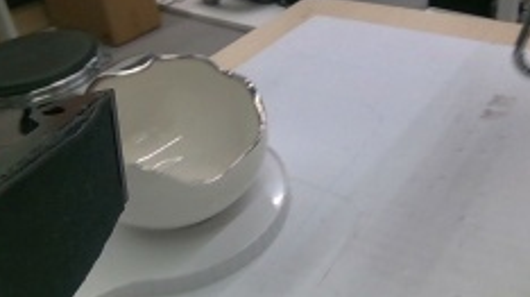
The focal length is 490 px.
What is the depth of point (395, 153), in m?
0.429
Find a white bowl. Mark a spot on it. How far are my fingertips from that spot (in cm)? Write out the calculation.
Where the fingertips would meet: pixel (350, 116), depth ~ 11.4 cm
White bowl: pixel (191, 141), depth ~ 39.3 cm
Ahead = object depth - fingertip depth = 39.3 - 11.4 = 27.9 cm
Right of the fingertips ~ -10.3 cm
Down from the fingertips ~ 3.8 cm
Distance = sqrt(ahead**2 + right**2 + down**2) = sqrt(27.9**2 + (-10.3)**2 + 3.8**2) = 30.0 cm
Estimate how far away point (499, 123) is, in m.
0.457
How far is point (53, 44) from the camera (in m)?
1.177
